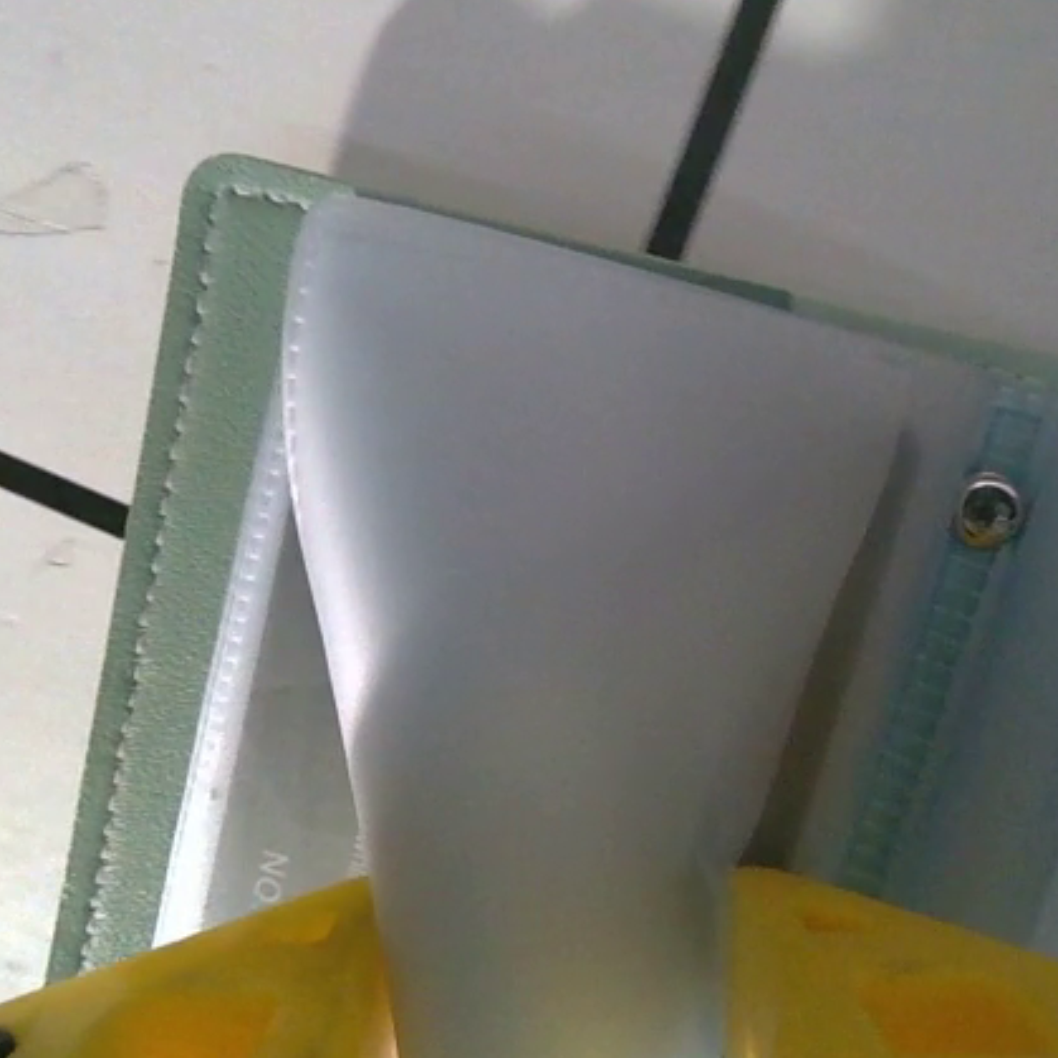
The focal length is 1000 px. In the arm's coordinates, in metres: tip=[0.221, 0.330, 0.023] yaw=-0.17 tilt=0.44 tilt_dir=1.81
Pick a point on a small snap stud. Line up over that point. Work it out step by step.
Small snap stud: pixel (983, 511)
Spot straight below the gripper: (561, 926)
Error right in the image ~ 0.038 m
Error up in the image ~ 0.038 m
Image right, in the arm's axes = (cos(yaw), sin(yaw)) = (cos(-0.17), sin(-0.17)) = (0.986, -0.169)
Image up, in the arm's axes = (-sin(yaw), cos(yaw)) = (0.169, 0.986)
Move = error right * image right + error up * image up = 0.038 * (0.986, -0.169) + 0.038 * (0.169, 0.986) = (0.044, 0.031) m
Goal = tip + move = (0.221, 0.330) + (0.044, 0.031) = (0.265, 0.361) m
Distance to move = sqrt(0.044**2 + 0.031**2) = 0.054 m
Lined up already (within 0.02 m)? 0.054 >= 0.02, so no
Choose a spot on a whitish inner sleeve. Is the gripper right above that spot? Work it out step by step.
Whitish inner sleeve: pixel (566, 650)
Spot straight below the gripper: (561, 926)
Error right in the image ~ 0.002 m
Error up in the image ~ 0.027 m
Image right, in the arm's axes = (cos(yaw), sin(yaw)) = (cos(-0.17), sin(-0.17)) = (0.986, -0.169)
Image up, in the arm's axes = (-sin(yaw), cos(yaw)) = (0.169, 0.986)
Move = error right * image right + error up * image up = 0.002 * (0.986, -0.169) + 0.027 * (0.169, 0.986) = (0.007, 0.026) m
Goal = tip + move = (0.221, 0.330) + (0.007, 0.026) = (0.228, 0.356) m
Distance to move = sqrt(0.007**2 + 0.026**2) = 0.027 m
Lined up (within 0.02 m)? 0.027 >= 0.02, so no
